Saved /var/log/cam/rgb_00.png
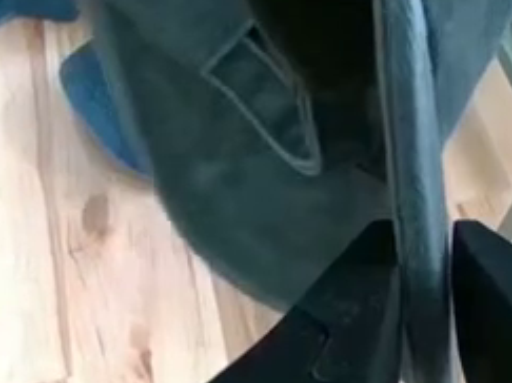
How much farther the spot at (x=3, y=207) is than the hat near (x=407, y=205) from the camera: 15.4 inches.
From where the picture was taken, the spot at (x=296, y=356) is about 2.6 inches away.
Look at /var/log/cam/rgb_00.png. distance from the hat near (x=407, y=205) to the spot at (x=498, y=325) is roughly 0.8 inches
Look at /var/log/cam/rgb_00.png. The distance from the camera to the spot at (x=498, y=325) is 3.1 inches.
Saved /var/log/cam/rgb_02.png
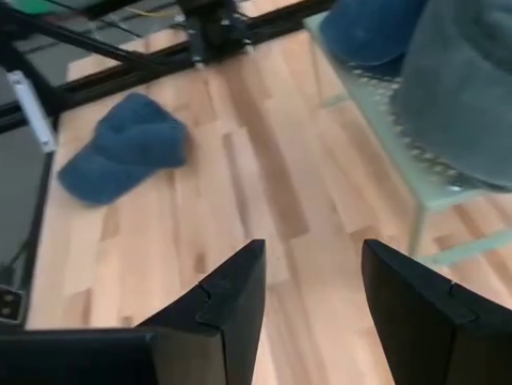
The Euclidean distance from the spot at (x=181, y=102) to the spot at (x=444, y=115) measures 20.3 inches.
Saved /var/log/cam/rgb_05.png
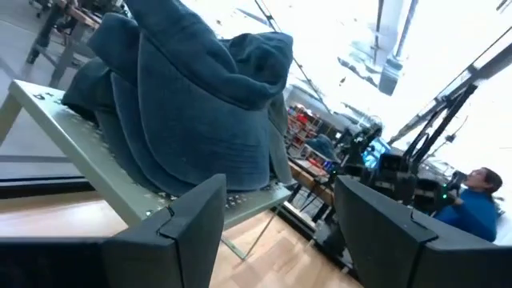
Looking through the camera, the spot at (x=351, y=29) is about 158.1 inches away.
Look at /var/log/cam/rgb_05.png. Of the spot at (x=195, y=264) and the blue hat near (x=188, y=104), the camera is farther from the blue hat near (x=188, y=104).
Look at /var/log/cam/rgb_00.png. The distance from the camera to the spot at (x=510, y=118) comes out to 20.0 inches.
